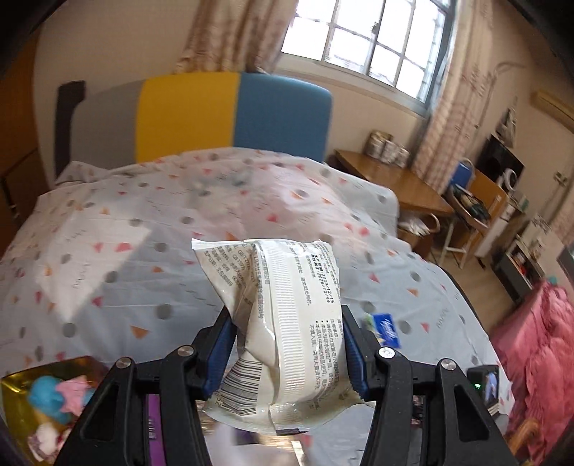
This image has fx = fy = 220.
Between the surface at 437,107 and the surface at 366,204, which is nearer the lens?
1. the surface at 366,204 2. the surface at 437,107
1
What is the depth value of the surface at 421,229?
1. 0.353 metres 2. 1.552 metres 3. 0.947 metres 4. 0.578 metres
3
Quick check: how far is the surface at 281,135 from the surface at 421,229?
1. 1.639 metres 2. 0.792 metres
2
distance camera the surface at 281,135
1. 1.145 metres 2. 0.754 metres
2
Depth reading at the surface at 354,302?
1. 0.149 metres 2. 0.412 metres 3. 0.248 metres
2
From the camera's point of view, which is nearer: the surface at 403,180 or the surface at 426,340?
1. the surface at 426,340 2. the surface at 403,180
1
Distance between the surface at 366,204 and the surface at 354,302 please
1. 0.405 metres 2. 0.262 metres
1
